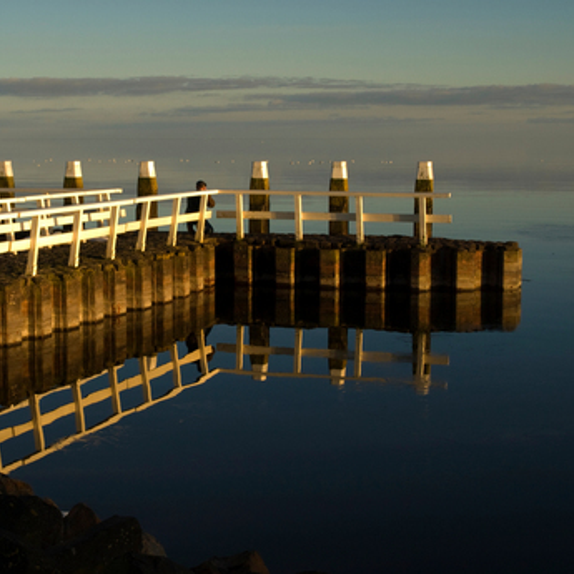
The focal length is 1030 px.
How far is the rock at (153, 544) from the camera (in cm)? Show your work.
Opposite edges: (140, 552), (166, 552)
Real size ≈ 15.3 cm
Size in pixels = 166 - 140 = 26 px
Distance from the camera = focal length * real size / size in pixels = 1030 * 15.3 / 26 = 606.1 cm
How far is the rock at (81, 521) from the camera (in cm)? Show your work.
Opposite edges: (64, 538), (96, 514)
Real size ≈ 25.4 cm
Size in pixels = sqrt((96 - 64)^2 + (538 - 514)^2) = 40 px
Distance from the camera = focal length * real size / size in pixels = 1030 * 25.4 / 40 = 654.0 cm
